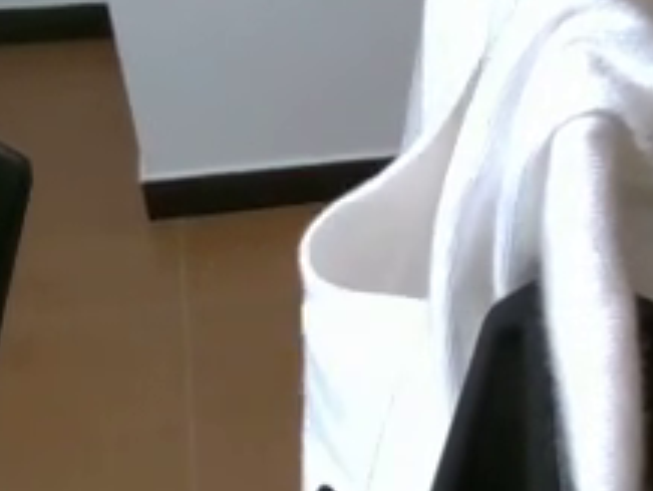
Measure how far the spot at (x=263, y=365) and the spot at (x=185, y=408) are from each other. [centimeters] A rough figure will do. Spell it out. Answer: Fifteen centimetres
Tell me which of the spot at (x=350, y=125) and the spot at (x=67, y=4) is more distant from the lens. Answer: The spot at (x=67, y=4)
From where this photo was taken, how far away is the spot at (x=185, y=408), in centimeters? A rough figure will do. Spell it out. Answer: One hundred sixty-three centimetres
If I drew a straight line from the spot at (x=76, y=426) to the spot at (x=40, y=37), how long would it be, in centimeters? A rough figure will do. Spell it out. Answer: One hundred twenty-six centimetres
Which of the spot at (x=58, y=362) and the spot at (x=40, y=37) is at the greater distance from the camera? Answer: The spot at (x=40, y=37)
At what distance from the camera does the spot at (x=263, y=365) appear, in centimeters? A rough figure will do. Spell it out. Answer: One hundred seventy centimetres
